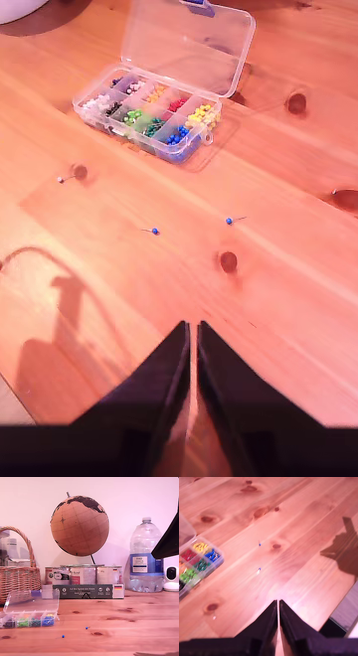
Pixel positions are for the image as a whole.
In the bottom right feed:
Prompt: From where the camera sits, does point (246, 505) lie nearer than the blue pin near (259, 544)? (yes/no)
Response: no

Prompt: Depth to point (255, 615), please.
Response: That's 0.257 meters.

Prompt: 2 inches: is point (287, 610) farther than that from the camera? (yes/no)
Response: yes

